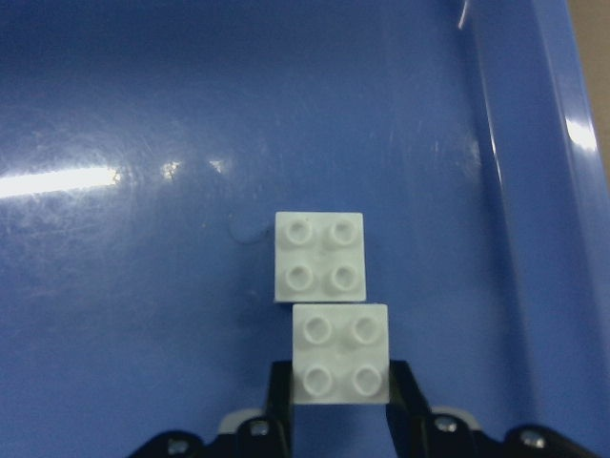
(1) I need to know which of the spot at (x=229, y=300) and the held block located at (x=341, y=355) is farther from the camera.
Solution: The spot at (x=229, y=300), by depth.
